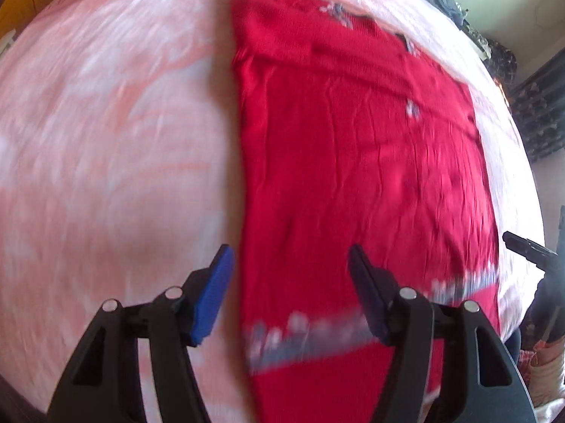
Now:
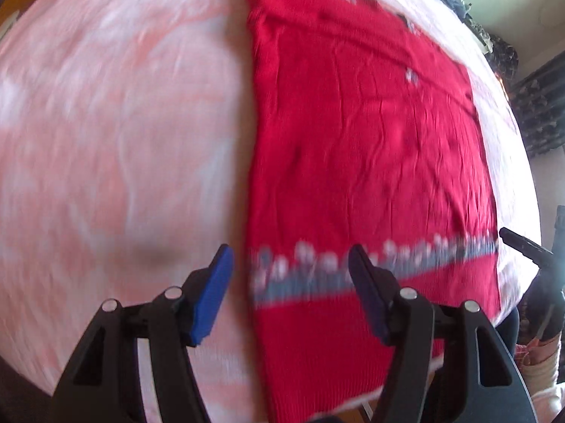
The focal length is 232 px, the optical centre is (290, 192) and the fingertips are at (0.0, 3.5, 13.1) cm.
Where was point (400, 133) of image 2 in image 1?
[399, 181]
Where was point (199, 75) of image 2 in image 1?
[183, 138]
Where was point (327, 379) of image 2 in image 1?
out of view
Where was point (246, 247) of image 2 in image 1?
[240, 324]
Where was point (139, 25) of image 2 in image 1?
[119, 74]
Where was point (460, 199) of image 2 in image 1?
[460, 238]
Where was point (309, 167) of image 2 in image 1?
[300, 239]
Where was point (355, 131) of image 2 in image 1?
[351, 188]
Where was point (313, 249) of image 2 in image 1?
[306, 318]
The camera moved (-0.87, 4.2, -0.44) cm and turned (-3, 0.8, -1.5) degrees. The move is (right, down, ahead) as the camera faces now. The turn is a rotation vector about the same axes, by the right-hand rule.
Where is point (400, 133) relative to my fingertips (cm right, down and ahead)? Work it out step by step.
Same point in image 1: (399, 181)
Lens distortion: too large to triangulate
Depth by eye ≈ 21.4 cm
Right of the camera ≈ 11.3 cm
Down from the camera ≈ -6.1 cm
Offset = (right, down, depth) − fingertips = (11.3, -6.1, 21.4) − (0.0, 3.5, 13.1) = (11.3, -9.6, 8.3) cm
Is that point where the fingertips would close? no
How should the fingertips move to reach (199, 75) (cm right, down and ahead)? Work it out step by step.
Same point in image 1: (183, 138)
Lens distortion: too large to triangulate
Depth by eye ≈ 15.3 cm
Right of the camera ≈ -7.1 cm
Down from the camera ≈ -9.1 cm
Offset = (right, down, depth) − fingertips = (-7.1, -9.1, 15.3) − (0.0, 3.5, 13.1) = (-7.1, -12.6, 2.2) cm
Is that point where the fingertips would close? no
